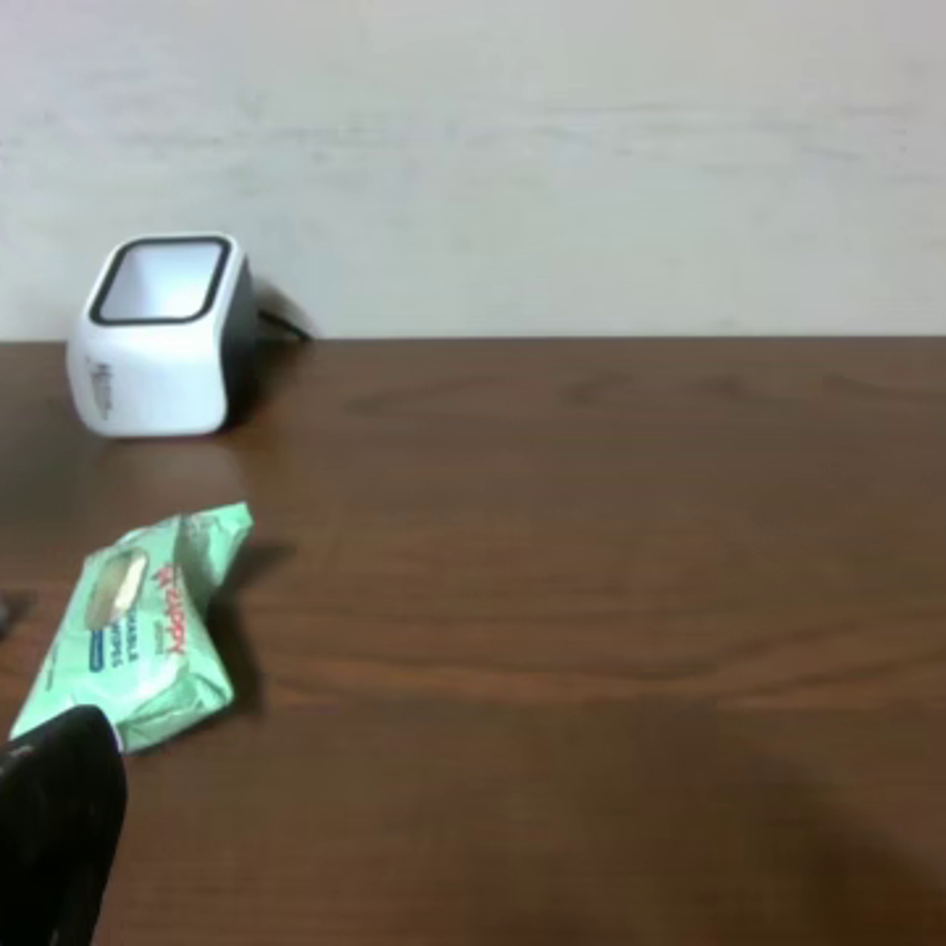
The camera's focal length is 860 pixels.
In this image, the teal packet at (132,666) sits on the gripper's left.
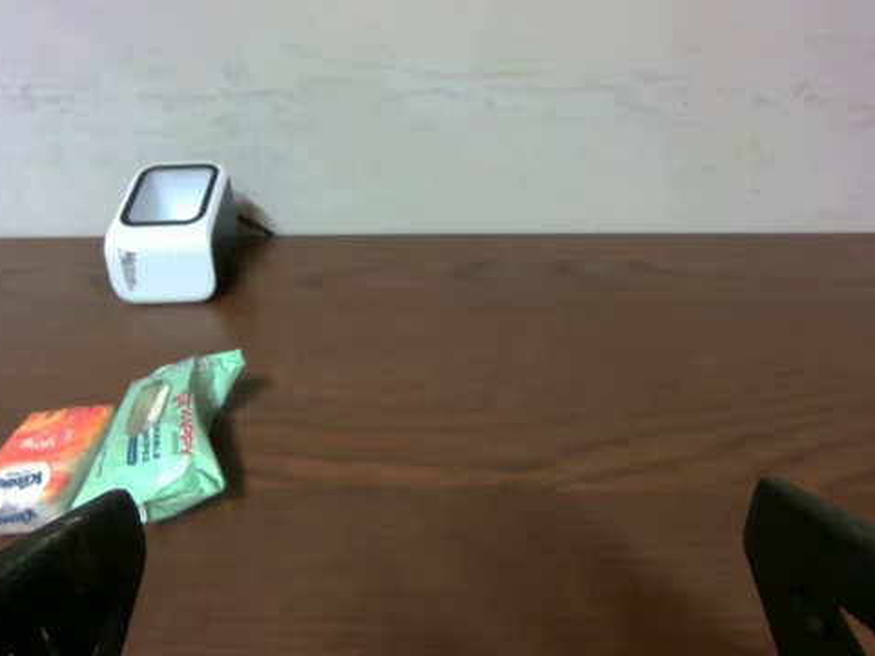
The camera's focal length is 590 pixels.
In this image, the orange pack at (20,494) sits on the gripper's left.
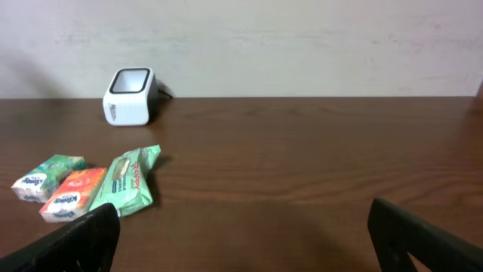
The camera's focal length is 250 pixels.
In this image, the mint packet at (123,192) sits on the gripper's left.
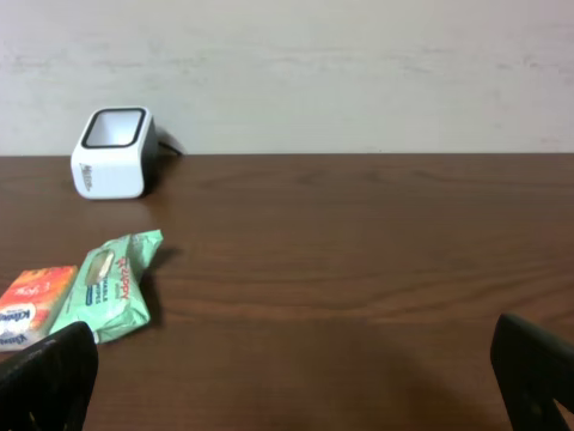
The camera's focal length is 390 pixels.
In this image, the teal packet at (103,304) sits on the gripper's left.
